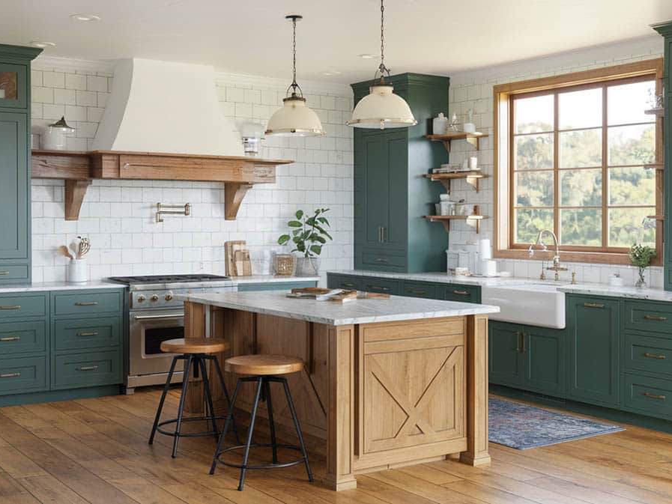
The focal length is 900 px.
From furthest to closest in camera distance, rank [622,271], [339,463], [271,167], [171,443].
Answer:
[271,167]
[622,271]
[171,443]
[339,463]

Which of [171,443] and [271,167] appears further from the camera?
[271,167]

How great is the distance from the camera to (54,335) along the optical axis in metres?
6.94

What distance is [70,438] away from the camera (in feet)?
18.9

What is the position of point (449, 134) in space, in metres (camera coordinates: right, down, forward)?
(1.01, -1.05, 8.01)

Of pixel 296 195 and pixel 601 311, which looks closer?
pixel 601 311

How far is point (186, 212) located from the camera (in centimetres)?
799

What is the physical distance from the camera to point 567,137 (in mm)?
7312

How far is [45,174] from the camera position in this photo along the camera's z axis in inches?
281

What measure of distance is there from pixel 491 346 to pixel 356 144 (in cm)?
274

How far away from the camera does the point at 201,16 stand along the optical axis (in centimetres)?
582

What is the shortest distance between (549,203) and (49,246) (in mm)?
4131

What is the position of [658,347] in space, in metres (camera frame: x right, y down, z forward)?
(2.09, 0.62, 5.75)

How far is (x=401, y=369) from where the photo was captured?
4.79 meters

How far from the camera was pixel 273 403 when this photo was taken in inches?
230

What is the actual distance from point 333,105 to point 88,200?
2530 millimetres

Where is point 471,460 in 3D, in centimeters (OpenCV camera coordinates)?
(76, 116, 500)

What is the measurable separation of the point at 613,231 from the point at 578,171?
0.62 m

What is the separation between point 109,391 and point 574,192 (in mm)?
4068

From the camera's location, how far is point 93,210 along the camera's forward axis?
299 inches

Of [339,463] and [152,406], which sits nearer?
[339,463]

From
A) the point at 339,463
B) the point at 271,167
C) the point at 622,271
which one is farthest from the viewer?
the point at 271,167

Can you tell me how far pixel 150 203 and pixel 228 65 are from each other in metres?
1.36
